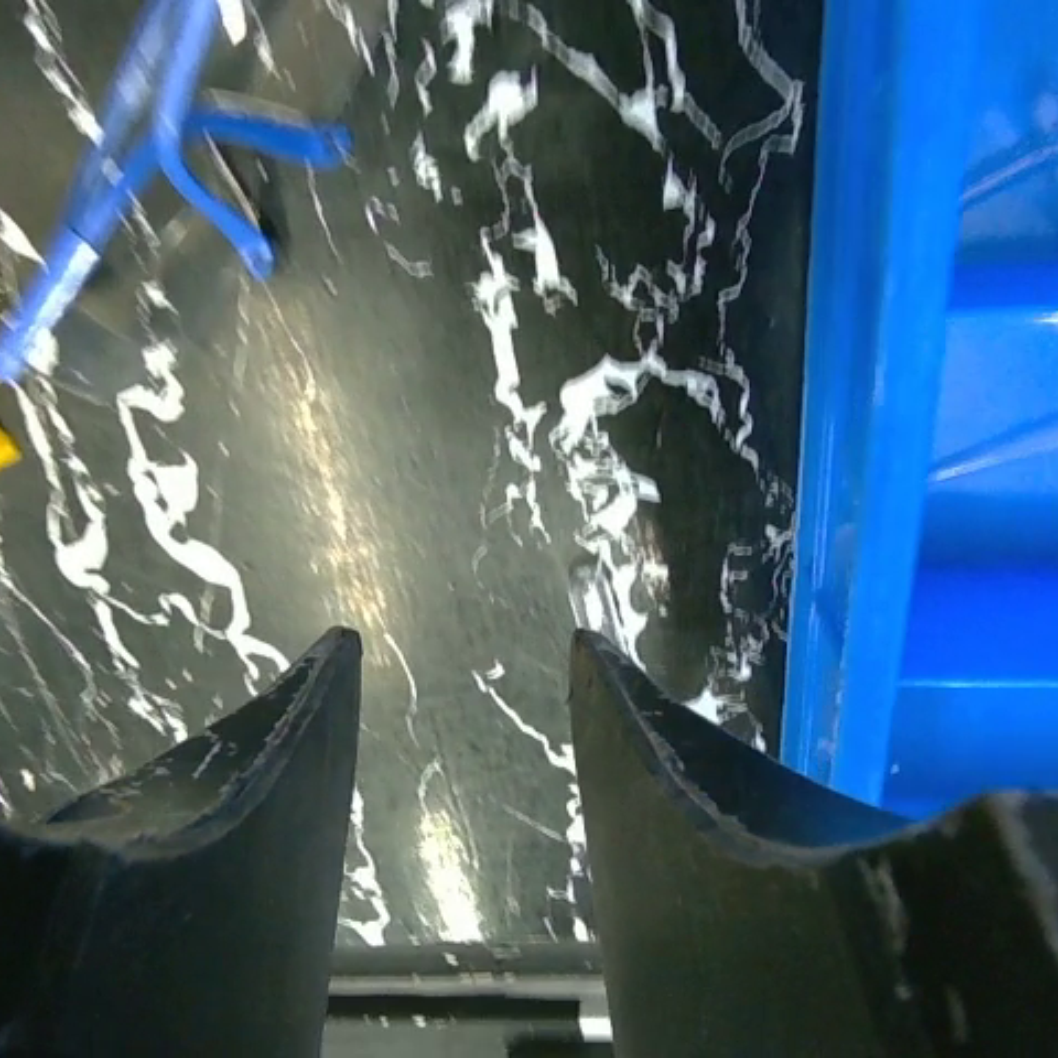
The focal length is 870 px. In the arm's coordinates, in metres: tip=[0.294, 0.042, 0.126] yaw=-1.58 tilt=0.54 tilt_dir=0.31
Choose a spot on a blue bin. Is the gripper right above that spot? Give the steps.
Blue bin: at (981, 633)
Where the gripper would land: (544, 470)
Error right in the picture ≈ 0.119 m
Error up in the picture ≈ -0.034 m
Picture right, in the arm's axes = (cos(yaw), sin(yaw)) = (cos(-1.58), sin(-1.58)) = (-0.009, -1.000)
Picture up, in the arm's axes = (-sin(yaw), cos(yaw)) = (1.000, -0.009)
Move = error right × picture right + error up × picture up = 0.119 × (-0.009, -1.000) + (-0.034) × (1.000, -0.009) = (-0.035, -0.119) m
New position = tip + move = (0.294, 0.042) + (-0.035, -0.119) = (0.259, -0.077) m
Distance to move = √((-0.035)² + (-0.119)²) = 0.124 m
Lined up (within 0.02 m)? 0.124 ≥ 0.02, so no
